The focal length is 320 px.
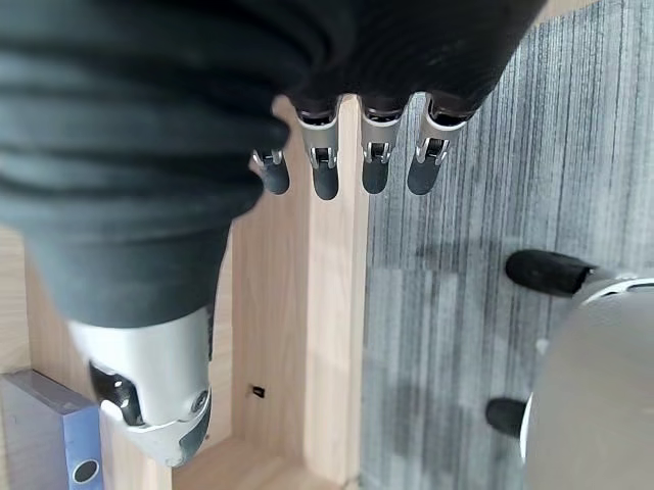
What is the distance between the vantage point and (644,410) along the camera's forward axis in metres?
0.112

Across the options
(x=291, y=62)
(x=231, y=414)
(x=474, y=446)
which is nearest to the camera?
(x=291, y=62)

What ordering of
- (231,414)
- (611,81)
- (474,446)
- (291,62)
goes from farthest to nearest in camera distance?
(231,414) > (474,446) > (611,81) > (291,62)

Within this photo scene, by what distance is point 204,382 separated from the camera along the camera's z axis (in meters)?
0.067

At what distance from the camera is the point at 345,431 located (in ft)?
2.260

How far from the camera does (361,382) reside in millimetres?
717

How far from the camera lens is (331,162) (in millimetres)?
166

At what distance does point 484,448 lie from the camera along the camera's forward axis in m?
0.589

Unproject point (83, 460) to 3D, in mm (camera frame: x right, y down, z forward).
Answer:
(-282, 247, 394)

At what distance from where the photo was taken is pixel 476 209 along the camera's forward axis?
1.918ft

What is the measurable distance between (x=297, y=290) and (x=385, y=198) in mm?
280

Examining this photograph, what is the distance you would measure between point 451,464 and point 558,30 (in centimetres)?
78.5

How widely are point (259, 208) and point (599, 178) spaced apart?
64.0 centimetres

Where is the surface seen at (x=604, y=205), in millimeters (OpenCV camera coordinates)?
(443, -83, 486)

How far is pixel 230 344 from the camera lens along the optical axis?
82.7 cm

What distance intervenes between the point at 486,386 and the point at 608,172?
0.398m

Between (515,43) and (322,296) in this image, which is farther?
(322,296)

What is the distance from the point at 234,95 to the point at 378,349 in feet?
2.317

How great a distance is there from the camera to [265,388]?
0.791m

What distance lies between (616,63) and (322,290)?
60.7 cm

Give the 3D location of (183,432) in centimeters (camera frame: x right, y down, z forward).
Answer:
(-2.7, 3.6, 6.7)

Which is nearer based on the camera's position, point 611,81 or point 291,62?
point 291,62

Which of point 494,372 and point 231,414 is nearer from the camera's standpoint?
point 494,372
